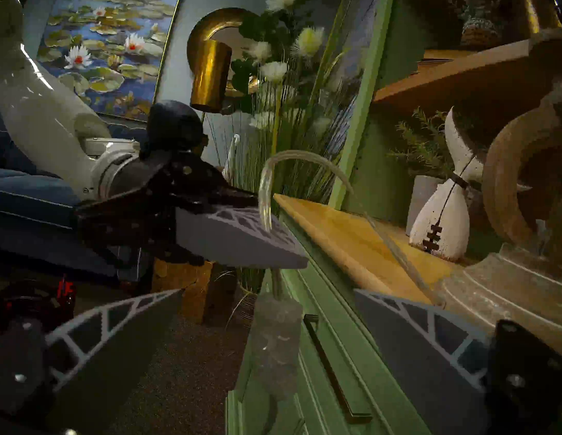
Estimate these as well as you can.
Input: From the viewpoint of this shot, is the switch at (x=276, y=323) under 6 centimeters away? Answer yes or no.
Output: no
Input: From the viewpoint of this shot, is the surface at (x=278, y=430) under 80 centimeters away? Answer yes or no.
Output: yes
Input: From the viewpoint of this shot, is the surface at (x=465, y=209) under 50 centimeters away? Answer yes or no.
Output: yes
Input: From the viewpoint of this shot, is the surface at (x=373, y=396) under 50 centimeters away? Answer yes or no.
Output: yes
